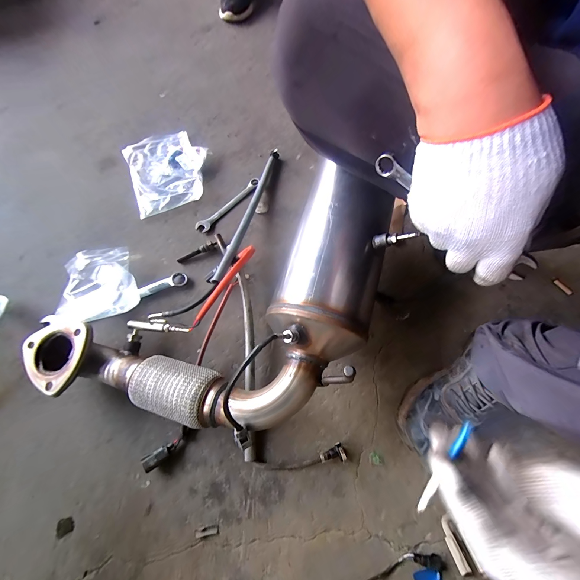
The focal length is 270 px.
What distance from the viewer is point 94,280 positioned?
0.555 m

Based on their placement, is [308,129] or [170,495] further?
[170,495]

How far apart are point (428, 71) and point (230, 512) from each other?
584 millimetres

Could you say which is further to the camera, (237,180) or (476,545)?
(237,180)

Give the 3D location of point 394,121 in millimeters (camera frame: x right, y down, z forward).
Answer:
(113, -183, 296)

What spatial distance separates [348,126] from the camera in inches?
12.02

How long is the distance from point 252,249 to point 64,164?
601 mm

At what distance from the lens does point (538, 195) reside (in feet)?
0.610

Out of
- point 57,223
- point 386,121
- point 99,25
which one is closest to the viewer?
point 386,121

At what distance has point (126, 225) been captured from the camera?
62.7cm

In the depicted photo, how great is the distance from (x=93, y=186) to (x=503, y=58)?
789 mm

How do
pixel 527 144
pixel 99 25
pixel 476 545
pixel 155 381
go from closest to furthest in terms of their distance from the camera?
pixel 476 545
pixel 527 144
pixel 155 381
pixel 99 25

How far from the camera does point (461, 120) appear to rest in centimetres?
18.2

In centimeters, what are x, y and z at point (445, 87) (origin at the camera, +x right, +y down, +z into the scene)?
(10.5, -13.7, 18.4)

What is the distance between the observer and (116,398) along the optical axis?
48.4 centimetres

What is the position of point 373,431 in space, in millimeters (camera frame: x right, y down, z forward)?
(142, 241, 466)

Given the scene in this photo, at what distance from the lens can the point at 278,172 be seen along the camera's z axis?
2.201 ft

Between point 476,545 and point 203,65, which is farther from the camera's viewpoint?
point 203,65

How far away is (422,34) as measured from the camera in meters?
0.193

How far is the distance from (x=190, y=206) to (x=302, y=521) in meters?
0.637

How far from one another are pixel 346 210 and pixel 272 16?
1.190 metres

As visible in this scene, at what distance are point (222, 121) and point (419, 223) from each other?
723mm

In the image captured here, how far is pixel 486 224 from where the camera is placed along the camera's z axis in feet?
0.665
